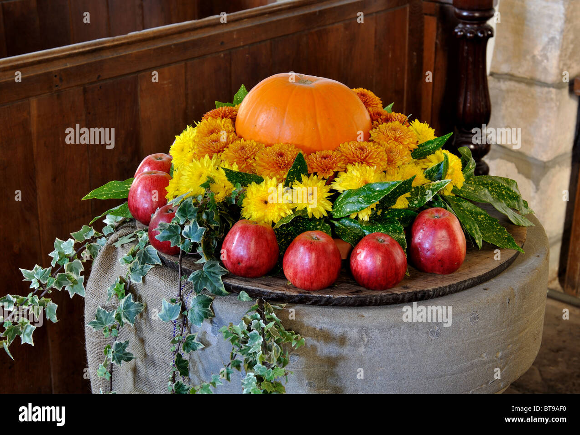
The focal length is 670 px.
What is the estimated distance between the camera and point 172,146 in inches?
54.7

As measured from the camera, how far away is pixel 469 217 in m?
1.35

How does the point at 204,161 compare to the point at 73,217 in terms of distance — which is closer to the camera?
the point at 204,161

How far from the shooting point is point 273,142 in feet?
4.39

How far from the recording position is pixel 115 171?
69.7 inches

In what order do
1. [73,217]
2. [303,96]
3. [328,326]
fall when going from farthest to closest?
[73,217], [303,96], [328,326]

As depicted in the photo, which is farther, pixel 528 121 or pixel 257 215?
pixel 528 121

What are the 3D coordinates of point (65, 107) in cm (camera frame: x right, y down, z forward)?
(-54, -27, 161)

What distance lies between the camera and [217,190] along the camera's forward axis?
1.27m

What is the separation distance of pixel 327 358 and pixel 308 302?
0.10 m

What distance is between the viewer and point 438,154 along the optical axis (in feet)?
4.52

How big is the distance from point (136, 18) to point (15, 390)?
1.57 meters

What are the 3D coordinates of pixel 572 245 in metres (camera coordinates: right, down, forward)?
(1.06, 0.11, 2.51)

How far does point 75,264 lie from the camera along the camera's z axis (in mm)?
1423

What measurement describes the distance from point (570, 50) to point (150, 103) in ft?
4.78

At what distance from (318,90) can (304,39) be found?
831mm

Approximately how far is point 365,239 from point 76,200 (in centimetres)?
85

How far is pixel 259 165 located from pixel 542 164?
1.48 m

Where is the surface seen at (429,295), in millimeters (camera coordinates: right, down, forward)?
(246, 138, 1179)

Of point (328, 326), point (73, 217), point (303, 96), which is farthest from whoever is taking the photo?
point (73, 217)

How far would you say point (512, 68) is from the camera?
240 cm

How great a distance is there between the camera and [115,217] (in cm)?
152

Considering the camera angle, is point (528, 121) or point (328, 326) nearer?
point (328, 326)
